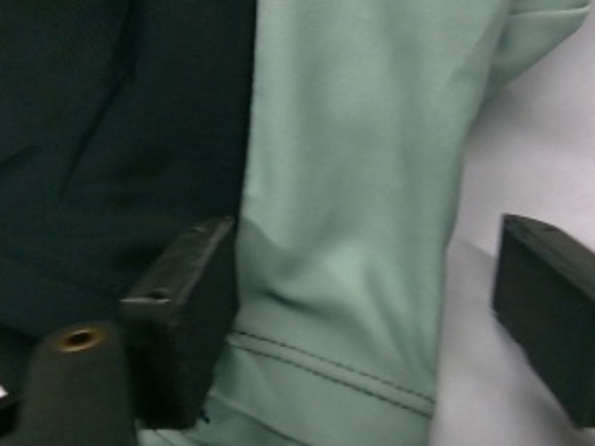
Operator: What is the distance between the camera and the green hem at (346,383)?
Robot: roughly 0.083 metres
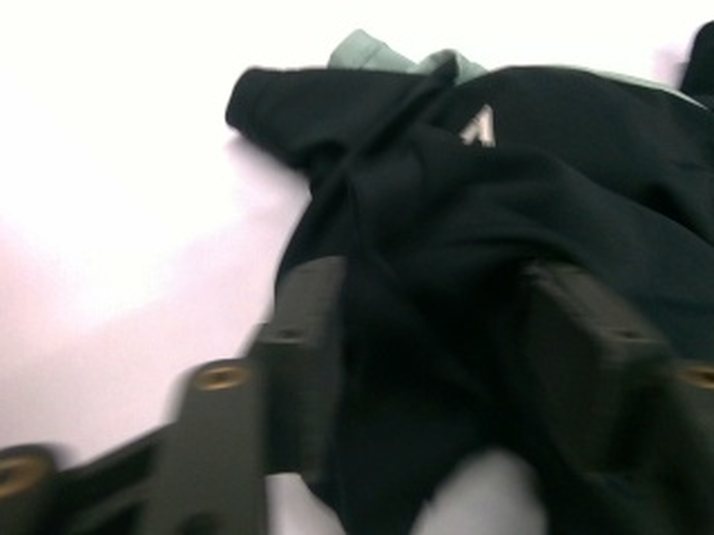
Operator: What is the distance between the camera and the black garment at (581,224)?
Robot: roughly 0.126 metres
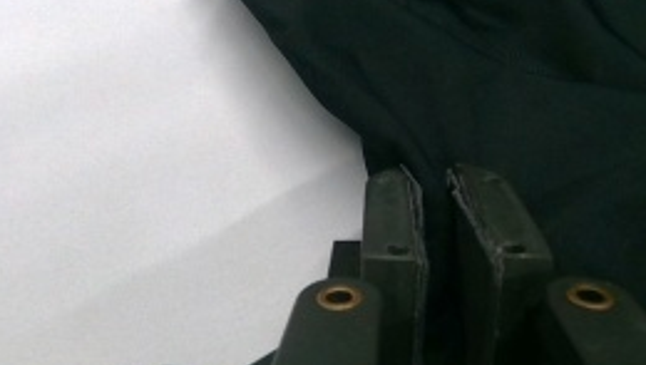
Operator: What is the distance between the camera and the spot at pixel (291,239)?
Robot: roughly 0.112 metres
